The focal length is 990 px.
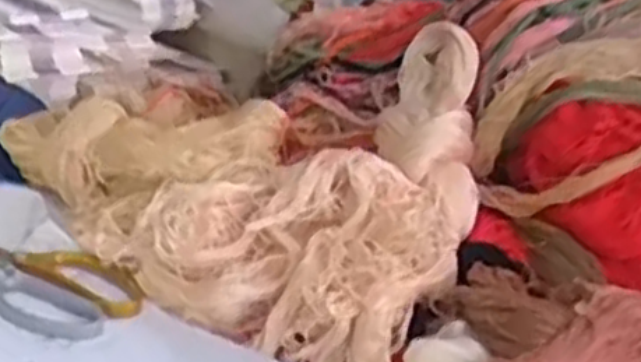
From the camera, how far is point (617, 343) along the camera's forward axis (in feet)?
1.993

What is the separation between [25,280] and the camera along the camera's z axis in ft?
2.303

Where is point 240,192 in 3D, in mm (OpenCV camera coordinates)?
(-60, 8, 745)

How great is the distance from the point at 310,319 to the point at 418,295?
0.074 meters

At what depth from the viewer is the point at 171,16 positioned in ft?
3.276

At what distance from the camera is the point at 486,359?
0.618 meters

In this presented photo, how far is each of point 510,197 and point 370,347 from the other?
0.659 ft

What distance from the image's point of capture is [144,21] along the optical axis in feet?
3.230

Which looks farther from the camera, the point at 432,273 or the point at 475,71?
the point at 475,71

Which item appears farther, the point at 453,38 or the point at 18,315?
the point at 453,38

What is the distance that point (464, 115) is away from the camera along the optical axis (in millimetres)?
774

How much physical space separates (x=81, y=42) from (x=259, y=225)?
1.088 feet

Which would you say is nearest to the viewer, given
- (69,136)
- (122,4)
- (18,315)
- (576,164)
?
(18,315)

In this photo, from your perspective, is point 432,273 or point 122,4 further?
point 122,4

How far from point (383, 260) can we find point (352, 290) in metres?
0.029

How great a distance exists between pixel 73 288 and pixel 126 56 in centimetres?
34.0

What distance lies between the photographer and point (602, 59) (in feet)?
2.450

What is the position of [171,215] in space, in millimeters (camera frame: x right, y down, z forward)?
(-110, 26, 730)

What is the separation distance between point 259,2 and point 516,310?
499 mm

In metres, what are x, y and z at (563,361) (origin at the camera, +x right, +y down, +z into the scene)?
(0.143, 0.106, 0.595)

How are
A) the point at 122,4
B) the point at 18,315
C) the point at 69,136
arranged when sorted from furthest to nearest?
the point at 122,4 > the point at 69,136 > the point at 18,315

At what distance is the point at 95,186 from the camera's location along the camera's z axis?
31.63 inches

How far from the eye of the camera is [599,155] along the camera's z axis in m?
0.731
